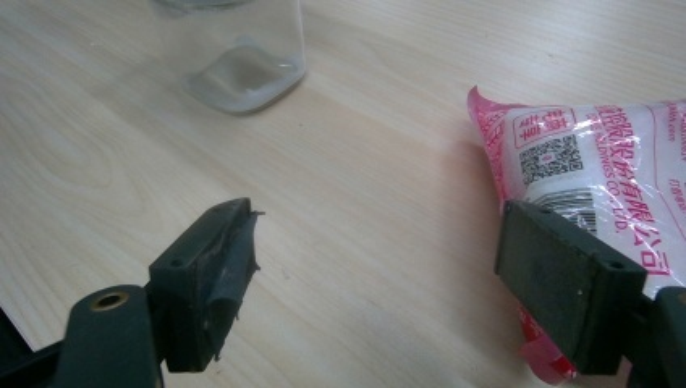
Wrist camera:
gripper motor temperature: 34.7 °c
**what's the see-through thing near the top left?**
a clear plastic container

**Tell me which of the packet at (601, 162) and the spot at pixel (528, 282) sits nearer to the lens.**
the spot at pixel (528, 282)

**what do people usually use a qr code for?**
it's scanned with a phone or reader to pull up information or a link.

**Find the distance between the spot at pixel (620, 167) and the camera. Roughly is fine. Don't use digits.**
twelve centimetres

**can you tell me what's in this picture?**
a robot gripper's two dark jaws are open over a light wooden surface, with a pink and white plastic packet on the right and a clear container at the top left.

**hey which is further back, the spot at pixel (52, 291) or the spot at pixel (455, 47)**
the spot at pixel (455, 47)

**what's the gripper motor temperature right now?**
the gripper motor is at 34.7 °c.

